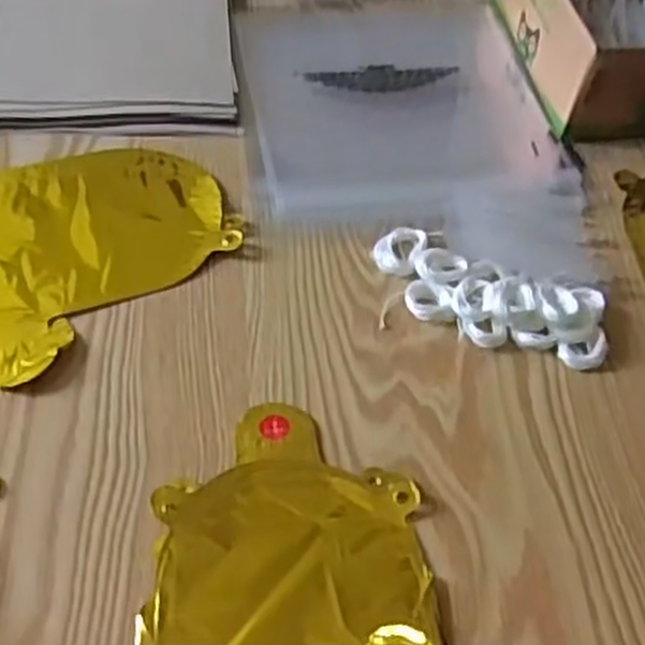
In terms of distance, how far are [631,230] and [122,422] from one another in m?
0.342

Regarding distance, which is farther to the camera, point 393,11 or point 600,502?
point 393,11

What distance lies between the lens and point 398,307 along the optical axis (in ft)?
1.632

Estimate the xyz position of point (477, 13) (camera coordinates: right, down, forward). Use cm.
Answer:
(12.3, -24.7, 70.9)

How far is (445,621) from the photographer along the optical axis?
1.237ft

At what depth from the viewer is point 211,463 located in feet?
1.377

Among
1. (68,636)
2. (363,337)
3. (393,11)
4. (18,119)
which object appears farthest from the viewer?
(393,11)

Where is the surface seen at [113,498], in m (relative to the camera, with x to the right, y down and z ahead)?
(-0.100, 0.084, 0.402)

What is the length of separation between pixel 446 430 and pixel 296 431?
0.078 metres

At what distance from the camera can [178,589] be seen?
37.3 cm

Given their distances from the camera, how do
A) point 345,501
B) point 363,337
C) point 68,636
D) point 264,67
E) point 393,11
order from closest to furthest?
point 68,636, point 345,501, point 363,337, point 264,67, point 393,11

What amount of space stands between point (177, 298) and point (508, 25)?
0.378 meters

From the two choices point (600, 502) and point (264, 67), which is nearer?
point (600, 502)

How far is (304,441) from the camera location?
43.1cm

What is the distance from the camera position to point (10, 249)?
1.636 ft

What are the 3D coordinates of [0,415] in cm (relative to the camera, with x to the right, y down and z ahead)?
(-16.2, 4.7, 42.6)

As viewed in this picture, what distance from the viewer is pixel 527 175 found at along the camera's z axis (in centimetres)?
58.1

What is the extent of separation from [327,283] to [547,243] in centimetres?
13.9

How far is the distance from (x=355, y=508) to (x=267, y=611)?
2.56 inches

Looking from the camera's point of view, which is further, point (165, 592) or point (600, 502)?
point (600, 502)

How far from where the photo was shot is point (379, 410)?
0.451 meters

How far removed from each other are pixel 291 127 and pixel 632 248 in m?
0.238

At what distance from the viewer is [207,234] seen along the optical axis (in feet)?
1.685
